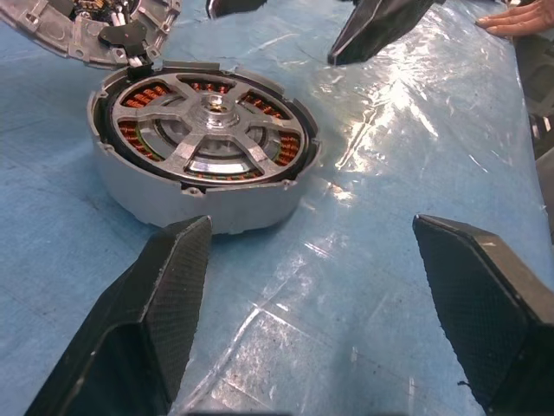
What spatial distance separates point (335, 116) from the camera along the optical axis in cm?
23.3

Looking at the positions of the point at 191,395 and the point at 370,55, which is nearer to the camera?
the point at 191,395

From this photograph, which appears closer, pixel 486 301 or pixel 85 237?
pixel 486 301

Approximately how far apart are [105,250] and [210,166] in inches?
1.92

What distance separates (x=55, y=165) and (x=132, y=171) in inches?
2.18

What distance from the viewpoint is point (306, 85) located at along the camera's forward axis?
25.2 cm

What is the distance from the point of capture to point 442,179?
0.215 m

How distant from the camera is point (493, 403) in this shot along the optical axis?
0.065 m

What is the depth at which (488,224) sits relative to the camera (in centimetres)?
19.6

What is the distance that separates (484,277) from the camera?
68 mm

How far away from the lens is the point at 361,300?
0.458ft

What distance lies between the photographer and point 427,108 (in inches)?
10.99

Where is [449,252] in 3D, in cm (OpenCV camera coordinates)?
(4.2, 1.0, 8.2)

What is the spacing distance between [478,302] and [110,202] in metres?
0.130

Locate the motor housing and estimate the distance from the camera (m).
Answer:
[173,204], 0.116 m

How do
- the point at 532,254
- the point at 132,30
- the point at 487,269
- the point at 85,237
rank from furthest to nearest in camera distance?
the point at 532,254 > the point at 132,30 > the point at 85,237 > the point at 487,269

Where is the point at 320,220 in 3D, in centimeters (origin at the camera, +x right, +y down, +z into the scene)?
(2.1, 0.5, 16.5)

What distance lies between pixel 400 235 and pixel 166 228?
0.406 feet
